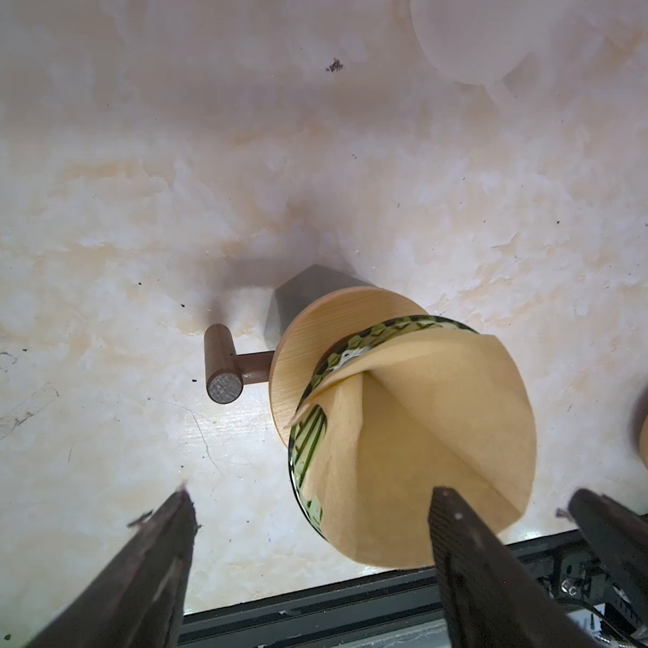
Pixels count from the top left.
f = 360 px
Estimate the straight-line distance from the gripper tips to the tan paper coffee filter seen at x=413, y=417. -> Roughly 4.1 in.
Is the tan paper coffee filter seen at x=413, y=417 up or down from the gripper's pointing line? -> Down.
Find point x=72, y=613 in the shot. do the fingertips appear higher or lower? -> Higher.
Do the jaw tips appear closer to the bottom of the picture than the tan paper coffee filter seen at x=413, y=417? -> Yes.
